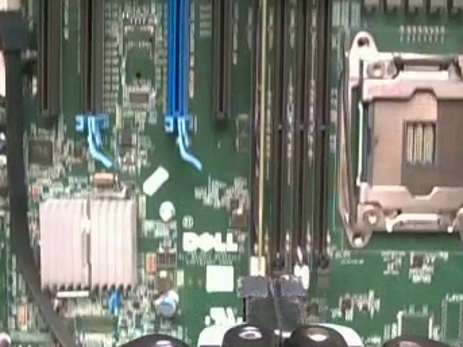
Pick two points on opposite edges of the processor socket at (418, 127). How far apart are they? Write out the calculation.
Physical span ≈ 8.5 cm
Edge pixels: (416, 231), (421, 55)
Span in the image = √((421 − 416)² + (231 − 55)²) = 176 px
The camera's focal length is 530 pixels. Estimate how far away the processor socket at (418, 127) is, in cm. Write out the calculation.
Distance = focal length × physical span ÷ span in the image = 530 × 8.5 ÷ 176 = 25.6 cm
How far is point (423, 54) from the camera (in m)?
0.25
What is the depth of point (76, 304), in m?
0.26
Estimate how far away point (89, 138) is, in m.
0.24
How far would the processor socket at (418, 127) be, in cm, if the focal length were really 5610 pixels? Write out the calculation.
Distance = focal length × physical span ÷ span in the image = 5610 × 8.5 ÷ 176 = 270.9 cm
